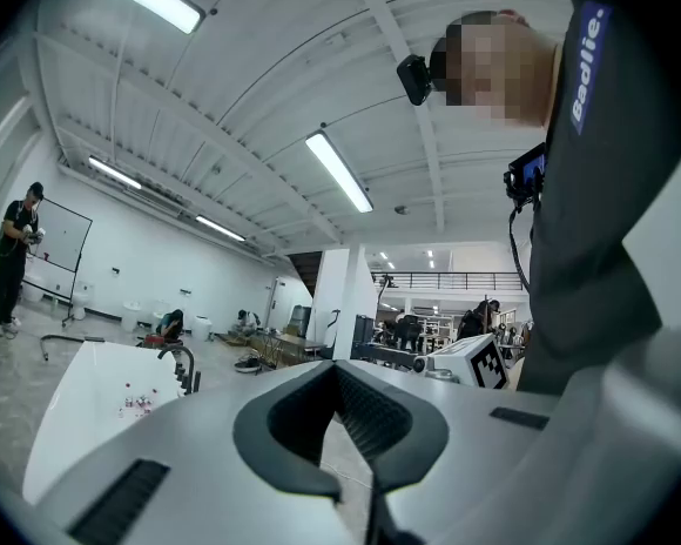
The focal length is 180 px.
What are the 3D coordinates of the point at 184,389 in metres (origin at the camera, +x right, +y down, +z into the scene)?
(-0.943, 0.715, 0.736)

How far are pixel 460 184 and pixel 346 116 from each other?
1.556m

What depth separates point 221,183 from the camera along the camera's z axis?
2.453 metres

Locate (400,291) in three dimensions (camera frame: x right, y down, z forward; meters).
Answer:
(2.125, 0.678, 6.037)

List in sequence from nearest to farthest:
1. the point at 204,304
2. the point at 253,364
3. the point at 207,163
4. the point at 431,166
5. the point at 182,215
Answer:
1. the point at 431,166
2. the point at 207,163
3. the point at 253,364
4. the point at 182,215
5. the point at 204,304

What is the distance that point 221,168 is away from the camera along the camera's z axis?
6.923 feet

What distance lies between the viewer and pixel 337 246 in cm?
369.5

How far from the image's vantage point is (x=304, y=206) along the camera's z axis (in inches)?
107.34

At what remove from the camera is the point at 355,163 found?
1907 millimetres

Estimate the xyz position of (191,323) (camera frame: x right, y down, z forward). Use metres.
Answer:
(-3.761, 1.296, 3.579)

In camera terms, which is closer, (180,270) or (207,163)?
(207,163)

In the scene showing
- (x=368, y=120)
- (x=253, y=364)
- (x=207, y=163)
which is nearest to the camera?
(x=368, y=120)

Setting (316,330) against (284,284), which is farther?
(284,284)

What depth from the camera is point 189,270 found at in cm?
374.6

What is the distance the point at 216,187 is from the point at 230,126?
4.768 ft

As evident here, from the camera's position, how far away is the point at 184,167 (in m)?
2.024

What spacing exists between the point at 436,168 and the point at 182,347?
248.3cm

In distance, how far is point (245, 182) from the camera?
7.957ft

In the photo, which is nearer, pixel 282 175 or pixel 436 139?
pixel 436 139

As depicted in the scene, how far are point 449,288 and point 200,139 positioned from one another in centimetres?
797.4

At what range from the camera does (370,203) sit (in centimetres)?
213.7

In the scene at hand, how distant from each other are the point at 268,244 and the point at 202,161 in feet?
9.373

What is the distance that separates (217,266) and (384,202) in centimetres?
464.7
